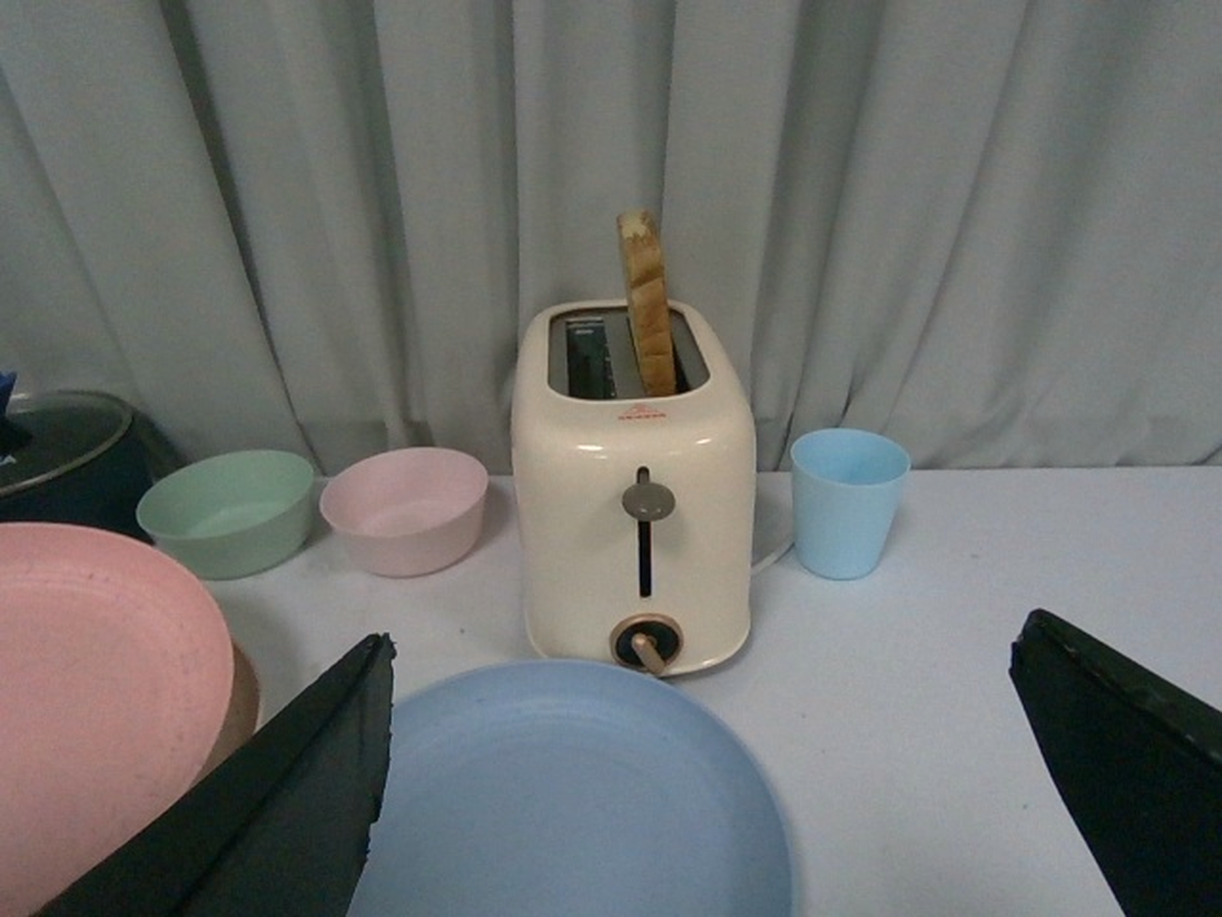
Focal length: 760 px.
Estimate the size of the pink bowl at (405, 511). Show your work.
Actual size ≈ 11.1 cm
Opposite edges: (321, 511), (482, 511)
Size in the image = 482 - 321 = 161 px
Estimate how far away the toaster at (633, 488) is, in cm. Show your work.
Actual size ≈ 12.3 cm
Opposite edges: (516, 488), (755, 488)
Size in the image = 755 - 516 = 239 px
Distance from the camera = focal length * actual size / size in the image = 760 * 12.3 / 239 = 39.1 cm
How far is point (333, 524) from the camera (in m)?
0.503
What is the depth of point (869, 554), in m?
0.510
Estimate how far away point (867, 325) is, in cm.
54.8
